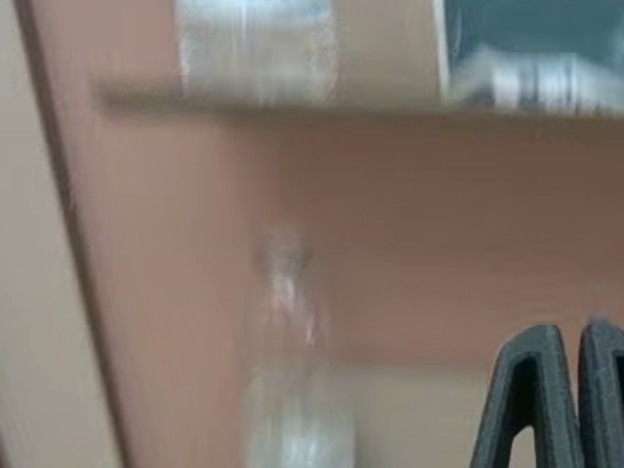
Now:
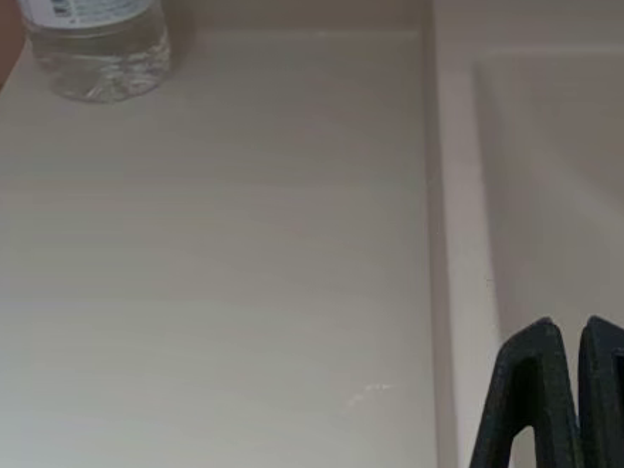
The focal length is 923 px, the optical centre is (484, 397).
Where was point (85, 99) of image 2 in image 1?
out of view
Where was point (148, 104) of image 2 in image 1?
out of view
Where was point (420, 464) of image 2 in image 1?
out of view
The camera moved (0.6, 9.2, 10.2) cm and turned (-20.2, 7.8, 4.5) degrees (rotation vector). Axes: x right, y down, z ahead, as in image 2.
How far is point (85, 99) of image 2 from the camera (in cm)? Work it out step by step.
Same point in image 1: out of view, so can't triangulate
Depth by eye ≈ 47.0 cm
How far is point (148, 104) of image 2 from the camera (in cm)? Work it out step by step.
Same point in image 1: out of view, so can't triangulate
Depth by eye ≈ 47.5 cm
